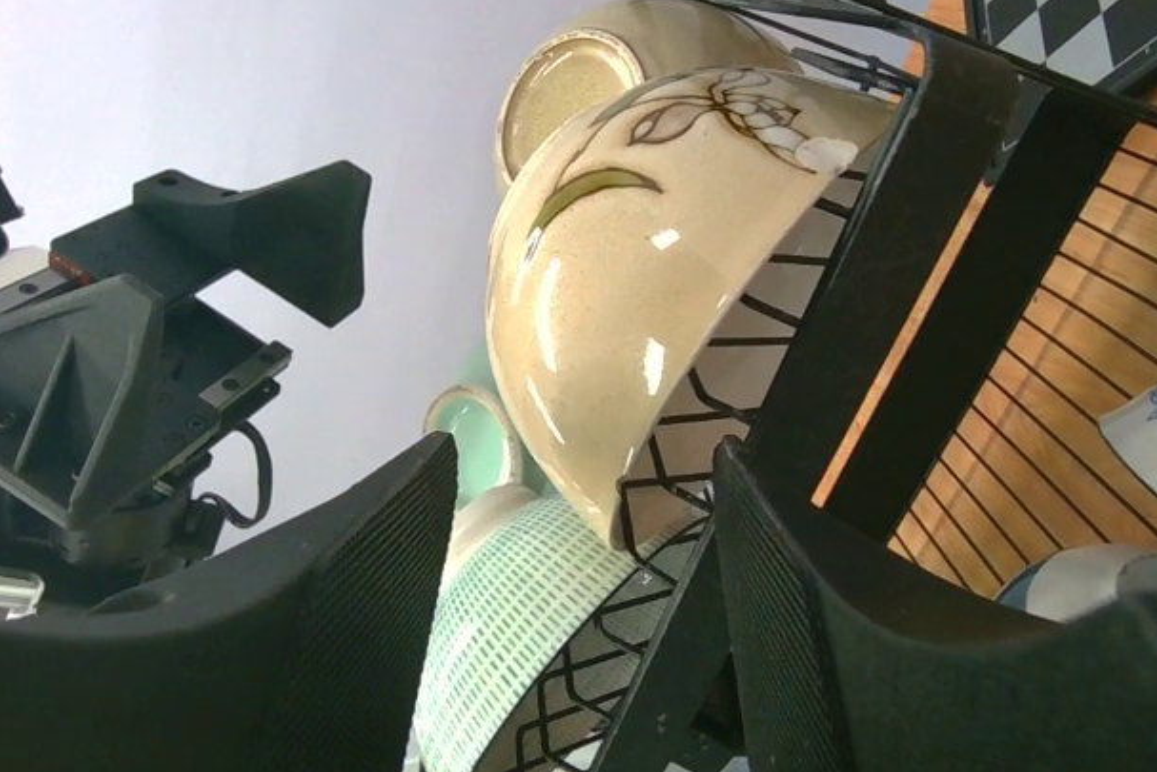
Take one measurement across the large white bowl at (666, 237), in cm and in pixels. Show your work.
Real size: about 9.3 cm
Edge pixels: (548, 476), (744, 69)
Size in pixels = sqrt((744 - 548)^2 + (476 - 69)^2) = 452 px
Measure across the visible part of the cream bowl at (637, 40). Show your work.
Real size: about 8.9 cm
Edge pixels: (497, 123), (742, 19)
Size in pixels = sqrt((742 - 497)^2 + (123 - 19)^2) = 266 px
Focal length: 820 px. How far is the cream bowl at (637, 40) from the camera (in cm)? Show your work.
Depth = focal length * real size / size in pixels = 820 * 8.9 / 266 = 27.4 cm
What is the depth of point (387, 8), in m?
0.595
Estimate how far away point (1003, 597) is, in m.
0.275
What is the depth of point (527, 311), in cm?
16.5
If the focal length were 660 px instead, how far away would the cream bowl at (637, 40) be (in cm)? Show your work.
Depth = focal length * real size / size in pixels = 660 * 8.9 / 266 = 22.1 cm
